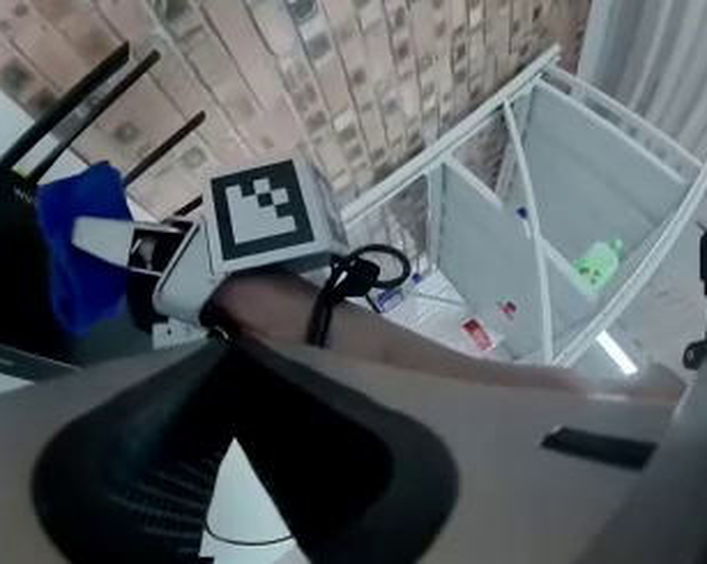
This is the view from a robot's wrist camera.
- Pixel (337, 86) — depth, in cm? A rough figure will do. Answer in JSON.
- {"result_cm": 65}
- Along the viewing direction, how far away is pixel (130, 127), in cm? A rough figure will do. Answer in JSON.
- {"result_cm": 45}
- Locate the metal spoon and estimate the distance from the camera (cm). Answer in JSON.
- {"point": null, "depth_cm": null}
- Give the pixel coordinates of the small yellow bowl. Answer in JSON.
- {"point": null}
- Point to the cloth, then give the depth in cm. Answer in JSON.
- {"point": [84, 288], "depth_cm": 21}
